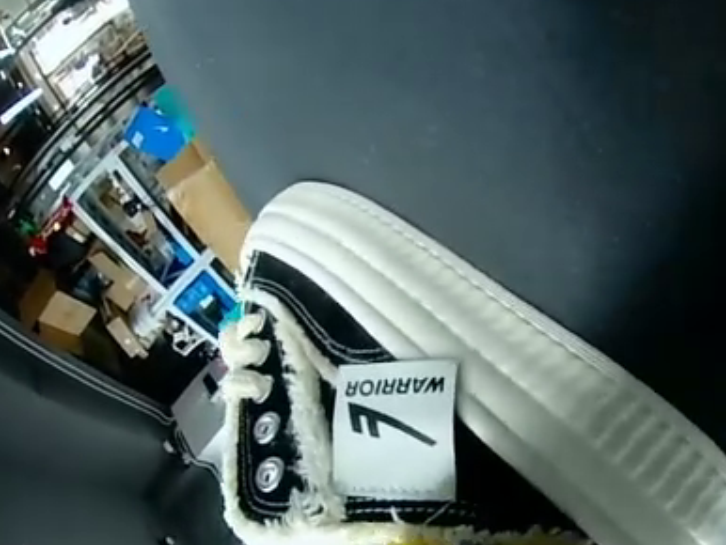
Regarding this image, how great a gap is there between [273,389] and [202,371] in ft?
13.194

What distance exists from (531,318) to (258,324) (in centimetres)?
10.7

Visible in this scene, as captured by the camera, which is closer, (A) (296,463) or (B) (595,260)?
(B) (595,260)

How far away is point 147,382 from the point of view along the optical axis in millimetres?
3390

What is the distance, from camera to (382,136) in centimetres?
10.4

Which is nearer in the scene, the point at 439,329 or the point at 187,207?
the point at 439,329

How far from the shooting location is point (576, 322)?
0.273 feet

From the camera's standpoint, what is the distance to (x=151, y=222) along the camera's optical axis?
2520 millimetres

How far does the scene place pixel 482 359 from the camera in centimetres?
9.3

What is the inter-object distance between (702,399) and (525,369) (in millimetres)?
43

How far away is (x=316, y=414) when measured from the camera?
116 millimetres

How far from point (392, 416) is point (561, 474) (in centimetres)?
4.6

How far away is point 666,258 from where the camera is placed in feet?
0.160

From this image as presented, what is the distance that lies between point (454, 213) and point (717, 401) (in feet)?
0.253

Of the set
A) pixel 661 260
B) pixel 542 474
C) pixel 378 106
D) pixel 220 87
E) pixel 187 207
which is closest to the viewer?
pixel 661 260

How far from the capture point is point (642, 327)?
0.063 m

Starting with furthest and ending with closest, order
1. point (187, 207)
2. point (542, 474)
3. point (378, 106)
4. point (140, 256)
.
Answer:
point (140, 256), point (187, 207), point (378, 106), point (542, 474)

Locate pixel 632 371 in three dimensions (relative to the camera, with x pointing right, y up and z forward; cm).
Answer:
(6.2, -2.1, 7.3)

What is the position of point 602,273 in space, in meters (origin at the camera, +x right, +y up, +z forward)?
(0.045, 0.001, 0.065)

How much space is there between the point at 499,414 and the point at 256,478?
0.250ft

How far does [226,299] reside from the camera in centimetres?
307.3

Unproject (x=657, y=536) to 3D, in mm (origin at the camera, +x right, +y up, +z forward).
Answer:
(57, -51, 49)

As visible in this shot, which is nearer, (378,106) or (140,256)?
(378,106)
